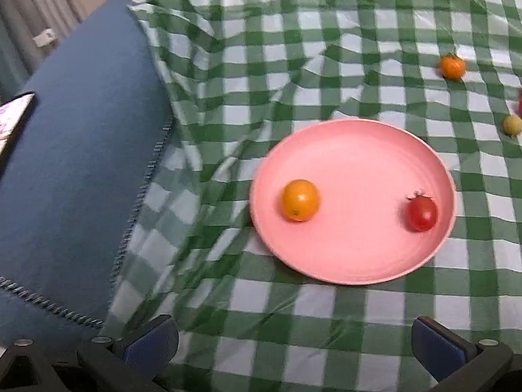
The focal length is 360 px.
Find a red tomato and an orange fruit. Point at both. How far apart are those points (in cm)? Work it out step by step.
Red tomato: at (422, 211), depth ≈ 31.6 cm
Orange fruit: at (299, 196), depth ≈ 32.8 cm
Offset in the image plane ≈ 11.4 cm
Depth offset = 32.8 − 31.6 = 1.2 cm
Total distance = √(offset in the image plane² + depth offset²) = √(11.4² + 1.2²) = 11.5 cm
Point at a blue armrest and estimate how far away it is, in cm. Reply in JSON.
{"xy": [37, 272], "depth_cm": 21.6}
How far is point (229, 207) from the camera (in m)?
0.36
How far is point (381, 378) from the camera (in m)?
0.27
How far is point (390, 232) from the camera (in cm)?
33.3
